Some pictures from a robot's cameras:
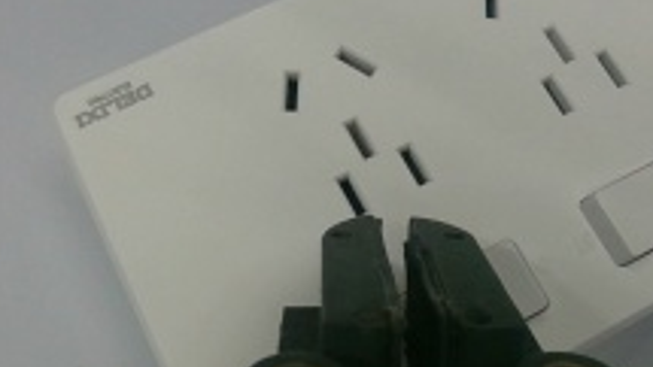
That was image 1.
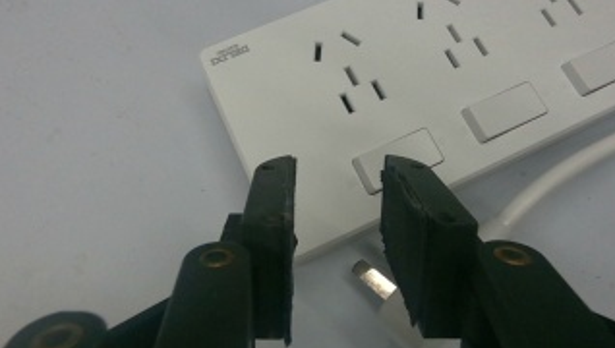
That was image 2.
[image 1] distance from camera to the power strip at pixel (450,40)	0.129 m
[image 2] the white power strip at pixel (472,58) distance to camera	0.156 m
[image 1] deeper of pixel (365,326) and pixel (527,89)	Pixel (527,89)
